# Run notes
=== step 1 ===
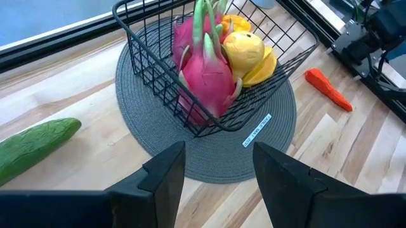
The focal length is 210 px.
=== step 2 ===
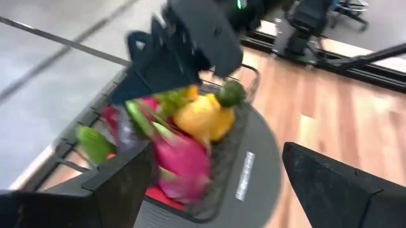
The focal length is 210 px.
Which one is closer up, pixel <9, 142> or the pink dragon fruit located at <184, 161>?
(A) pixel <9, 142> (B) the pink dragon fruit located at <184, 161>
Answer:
B
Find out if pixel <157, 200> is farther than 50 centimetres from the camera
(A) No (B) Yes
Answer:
A
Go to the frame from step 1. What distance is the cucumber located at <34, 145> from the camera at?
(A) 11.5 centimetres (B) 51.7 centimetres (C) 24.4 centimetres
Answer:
C
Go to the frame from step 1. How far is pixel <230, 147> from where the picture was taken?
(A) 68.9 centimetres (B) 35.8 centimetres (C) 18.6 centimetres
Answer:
B
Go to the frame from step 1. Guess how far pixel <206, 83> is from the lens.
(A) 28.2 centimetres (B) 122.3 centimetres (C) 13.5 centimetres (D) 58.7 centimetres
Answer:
A
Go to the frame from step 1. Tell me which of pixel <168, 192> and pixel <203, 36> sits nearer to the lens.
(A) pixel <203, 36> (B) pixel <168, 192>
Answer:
B
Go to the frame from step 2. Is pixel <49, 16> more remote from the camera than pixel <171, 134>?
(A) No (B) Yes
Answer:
B
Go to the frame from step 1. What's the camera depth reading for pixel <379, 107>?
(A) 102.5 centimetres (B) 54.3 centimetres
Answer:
B
